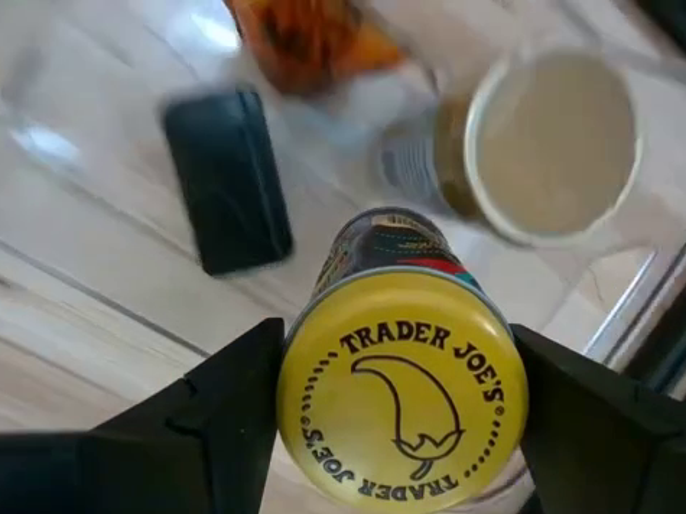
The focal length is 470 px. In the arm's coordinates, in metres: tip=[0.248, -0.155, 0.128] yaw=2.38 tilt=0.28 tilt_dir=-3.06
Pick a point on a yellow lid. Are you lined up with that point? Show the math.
Yellow lid: at (403, 383)
Where the gripper would land: (396, 340)
Gap right in the picture ≈ -0.006 m
Gap up in the picture ≈ 0.000 m
Picture right, in the arm's axes = (cos(yaw), sin(yaw)) = (cos(2.38), sin(2.38)) = (-0.724, 0.690)
Picture up, in the arm's axes = (-sin(yaw), cos(yaw)) = (-0.690, -0.724)
Move = gap right × picture right + gap up × picture up = -0.006 × (-0.724, 0.690) + 0.000 × (-0.690, -0.724) = (0.004, -0.004) m
New position = tip + move = (0.248, -0.155) + (0.004, -0.004) = (0.252, -0.159) m
Distance to move = √(0.004² + (-0.004)²) = 0.006 m
Lined up (within 0.02 m)? 0.006 < 0.02, so yes
